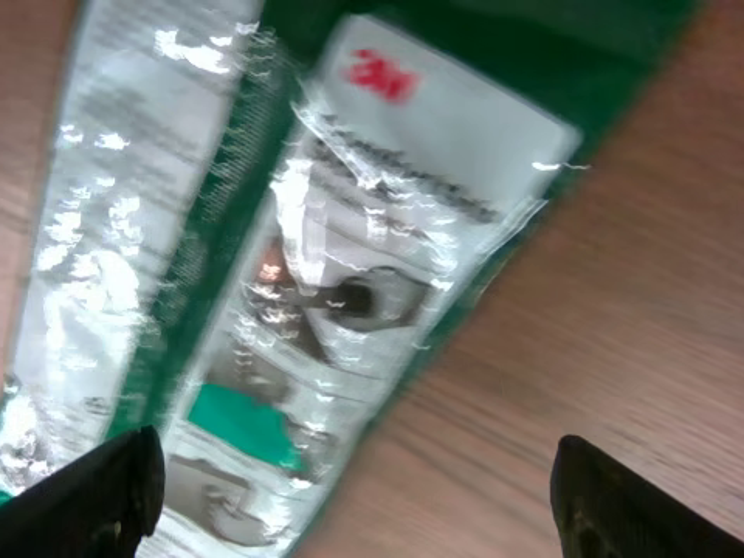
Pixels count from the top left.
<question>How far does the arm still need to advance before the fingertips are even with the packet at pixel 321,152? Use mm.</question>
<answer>76 millimetres</answer>
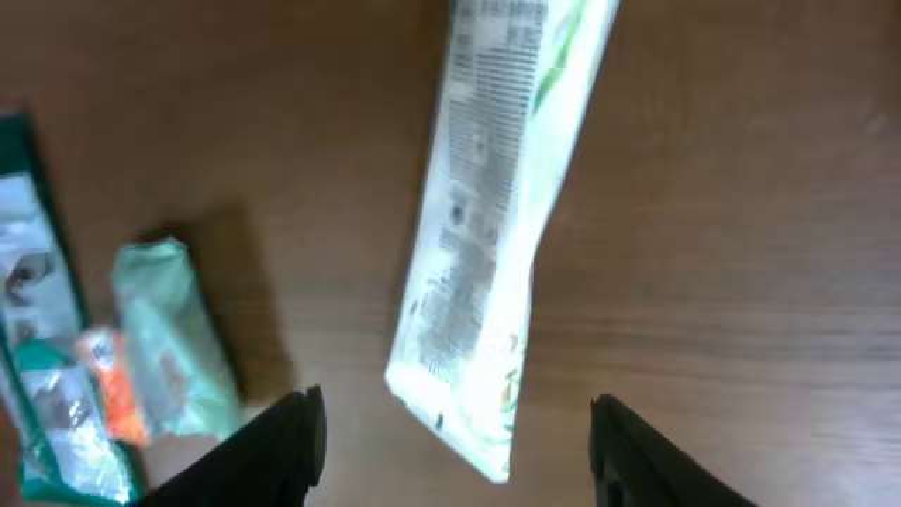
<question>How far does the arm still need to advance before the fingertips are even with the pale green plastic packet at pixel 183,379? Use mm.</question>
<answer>122 millimetres</answer>
